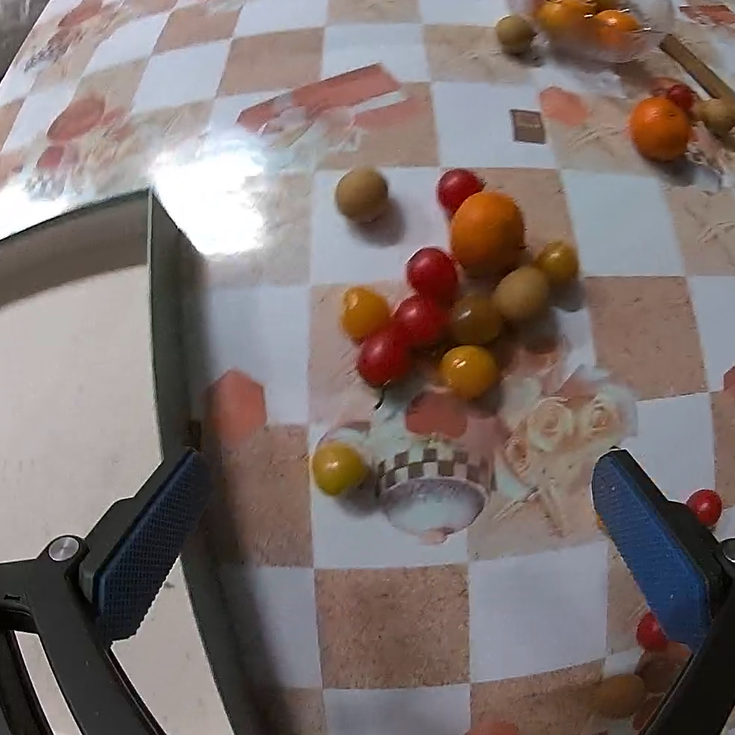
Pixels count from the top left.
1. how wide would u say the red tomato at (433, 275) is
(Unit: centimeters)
2.4 centimeters.
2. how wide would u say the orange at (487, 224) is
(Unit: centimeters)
3.2 centimeters.
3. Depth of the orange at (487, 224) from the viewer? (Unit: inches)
7.3 inches.
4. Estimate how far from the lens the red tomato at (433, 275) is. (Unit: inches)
7.7 inches.
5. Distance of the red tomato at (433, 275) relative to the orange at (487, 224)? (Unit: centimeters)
3.2 centimeters.
